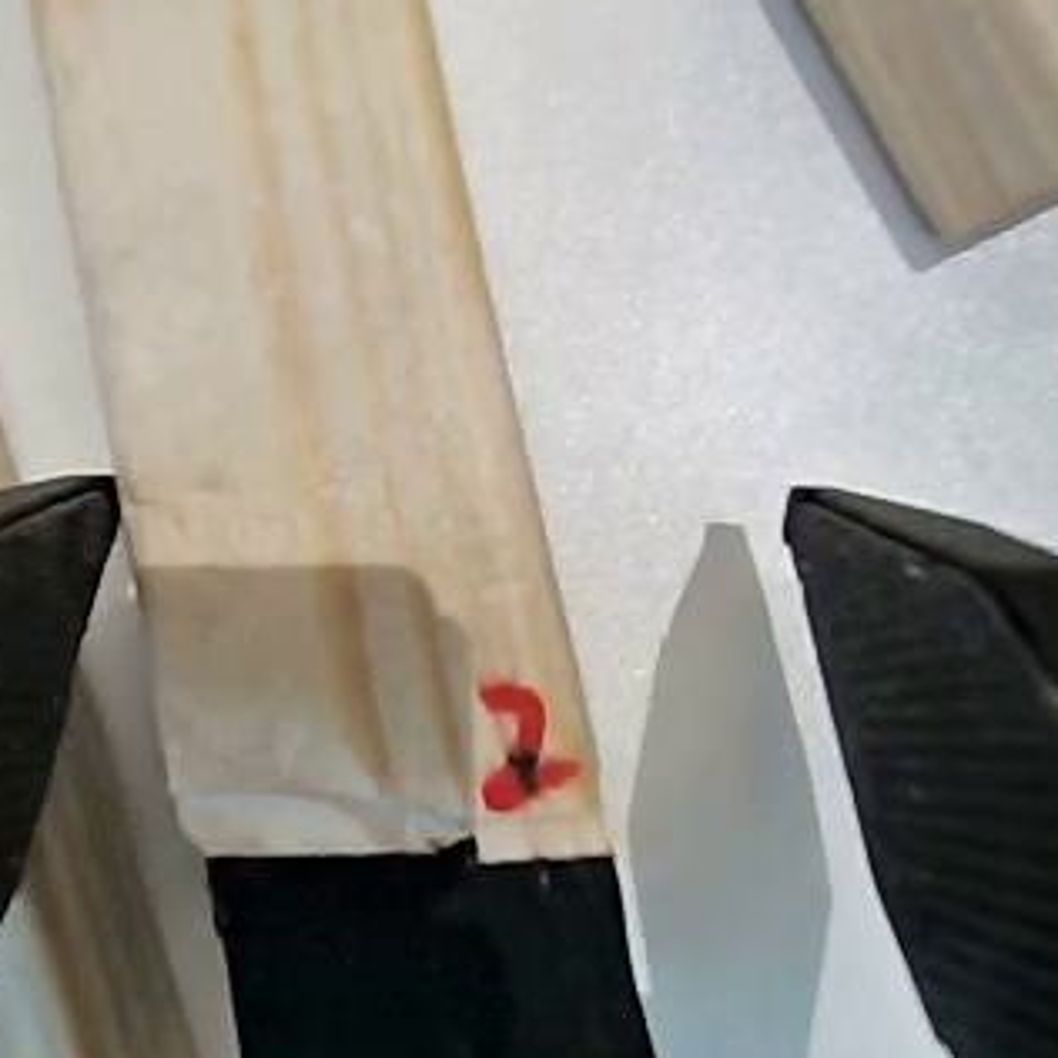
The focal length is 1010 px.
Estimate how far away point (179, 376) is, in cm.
9.6
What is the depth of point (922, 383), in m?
0.112
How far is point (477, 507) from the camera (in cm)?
9.3
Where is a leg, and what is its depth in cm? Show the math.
Position in the image: (272, 256)
Endpoints: (113, 431), (499, 349)
Size in the image = √((499 - 113)² + (431 - 349)²) = 395 px
True size ≈ 3.8 cm
Depth = focal length × true size / size in the image = 1010 × 3.8 / 395 = 9.7 cm
